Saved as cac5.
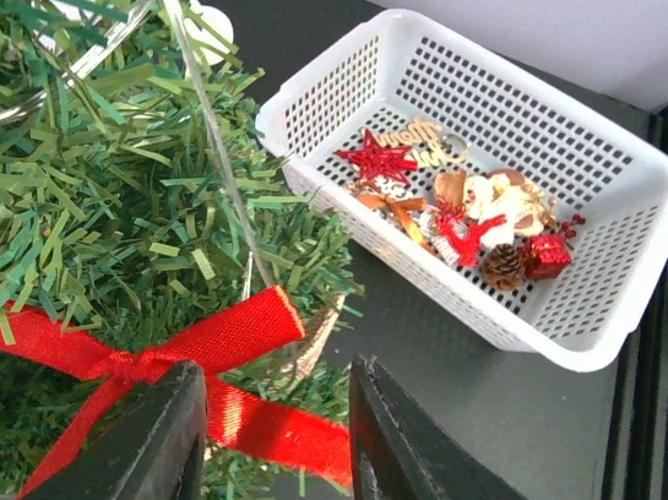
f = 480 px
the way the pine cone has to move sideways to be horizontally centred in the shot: left.
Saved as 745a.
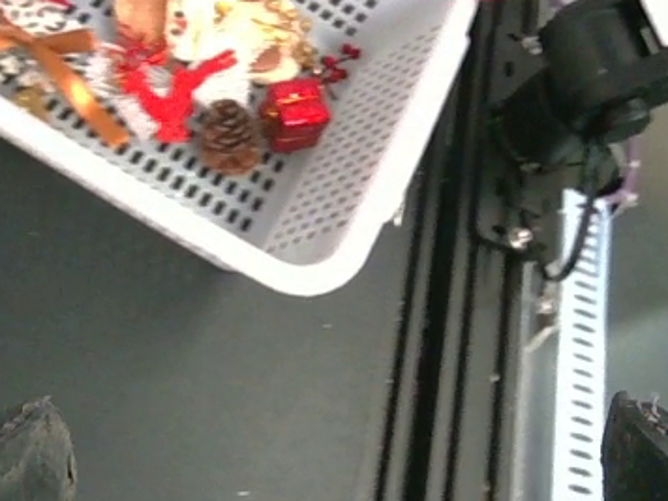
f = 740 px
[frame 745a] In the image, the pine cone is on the left.
